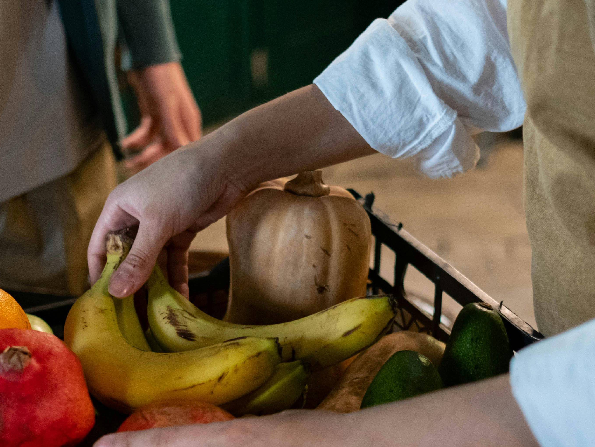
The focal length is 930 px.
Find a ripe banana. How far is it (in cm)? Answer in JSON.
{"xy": [294, 336], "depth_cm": 66.4}
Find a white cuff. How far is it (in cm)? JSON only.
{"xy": [396, 103], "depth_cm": 69.9}
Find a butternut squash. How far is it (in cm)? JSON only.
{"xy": [295, 251], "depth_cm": 71.9}
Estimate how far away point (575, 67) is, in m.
0.488
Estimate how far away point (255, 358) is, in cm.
59.7
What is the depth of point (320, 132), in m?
0.750
